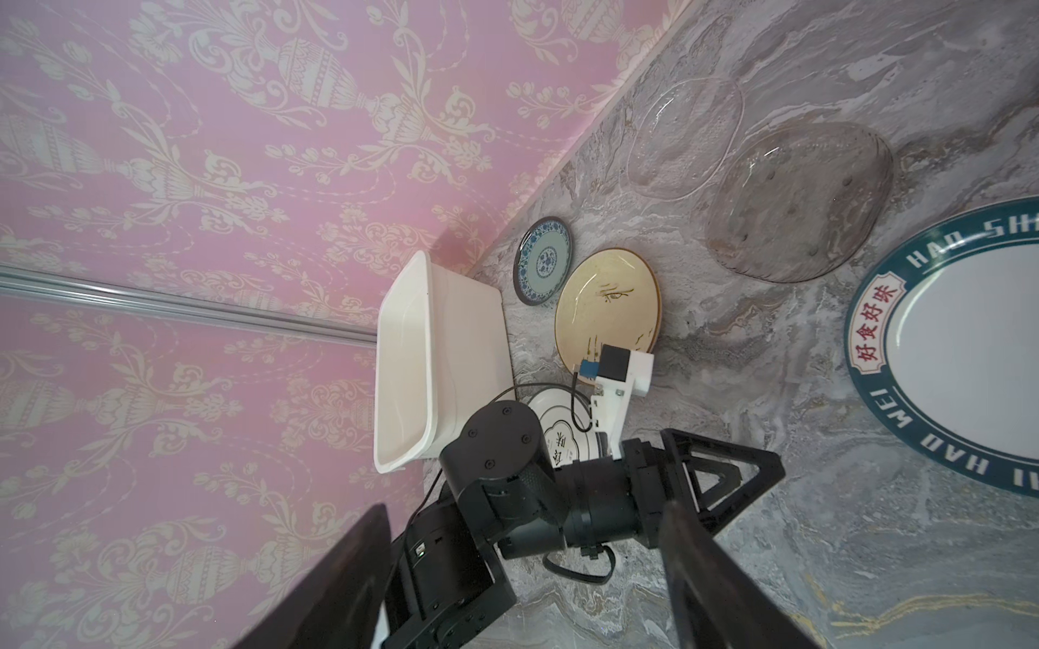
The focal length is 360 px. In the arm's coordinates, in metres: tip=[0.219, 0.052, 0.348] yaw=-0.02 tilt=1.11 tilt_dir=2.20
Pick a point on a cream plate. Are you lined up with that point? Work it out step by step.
Cream plate: at (607, 309)
Going straight down, the gripper lands at: (843, 477)
Error right in the image ~ -0.216 m
Error up in the image ~ 0.197 m
Image right, in the arm's axes = (cos(yaw), sin(yaw)) = (cos(-0.02), sin(-0.02)) = (1.000, -0.020)
Image up, in the arm's axes = (-sin(yaw), cos(yaw)) = (0.020, 1.000)
Move = error right * image right + error up * image up = -0.216 * (1.000, -0.020) + 0.197 * (0.020, 1.000) = (-0.212, 0.201) m
Goal = tip + move = (0.219, 0.052) + (-0.212, 0.201) = (0.007, 0.253) m
Distance to move = sqrt((-0.212)**2 + 0.201**2) = 0.292 m
Lined up (within 0.02 m)? 0.292 >= 0.02, so no
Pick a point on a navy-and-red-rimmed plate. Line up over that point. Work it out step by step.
Navy-and-red-rimmed plate: at (943, 316)
Going straight down, the gripper lands at: (843, 477)
Error right in the image ~ 0.084 m
Error up in the image ~ 0.110 m
Image right, in the arm's axes = (cos(yaw), sin(yaw)) = (cos(-0.02), sin(-0.02)) = (1.000, -0.020)
Image up, in the arm's axes = (-sin(yaw), cos(yaw)) = (0.020, 1.000)
Move = error right * image right + error up * image up = 0.084 * (1.000, -0.020) + 0.110 * (0.020, 1.000) = (0.086, 0.108) m
Goal = tip + move = (0.219, 0.052) + (0.086, 0.108) = (0.305, 0.160) m
Distance to move = sqrt(0.086**2 + 0.108**2) = 0.138 m
Lined up before moving (within 0.02 m)? 0.138 >= 0.02, so no
